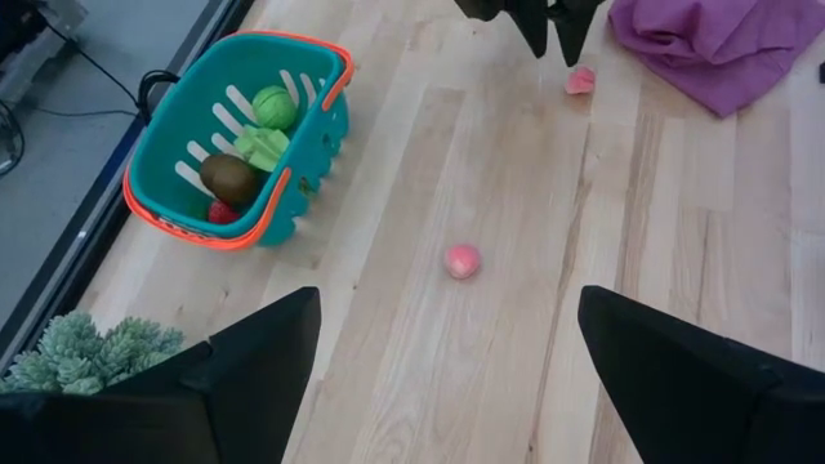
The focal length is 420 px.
Q1. In a top-to-bottom list of what's in the photo, would the small red ball seen at (462,257) be placed after the green ball seen at (273,107)?
A1. yes

Q2. Which direction, right or left, would the green ball seen at (273,107) need to go to end up on the other side of the small red ball seen at (462,257) as seen by the camera?
A2. right

Q3. Which edge should a side-to-side scan start from, left or right, if the small red ball seen at (462,257) is meant to come after the green ball seen at (273,107)?
A3. left

